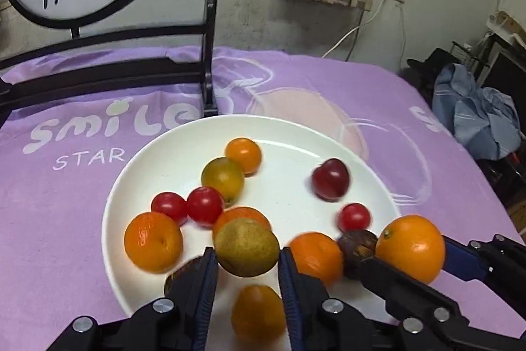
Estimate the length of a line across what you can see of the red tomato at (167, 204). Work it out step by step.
Actual size ≈ 2.9 cm
Edge pixels: (154, 197), (187, 214)
Size in pixels = √((187 − 154)² + (214 − 197)²) = 37 px
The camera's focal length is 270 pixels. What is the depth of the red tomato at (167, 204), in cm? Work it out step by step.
Depth = focal length × actual size ÷ size in pixels = 270 × 2.9 ÷ 37 = 21.2 cm
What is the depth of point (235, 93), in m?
0.364
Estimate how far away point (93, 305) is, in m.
0.165
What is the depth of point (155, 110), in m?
0.315
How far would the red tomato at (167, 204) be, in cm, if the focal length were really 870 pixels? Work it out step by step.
Depth = focal length × actual size ÷ size in pixels = 870 × 2.9 ÷ 37 = 68.2 cm
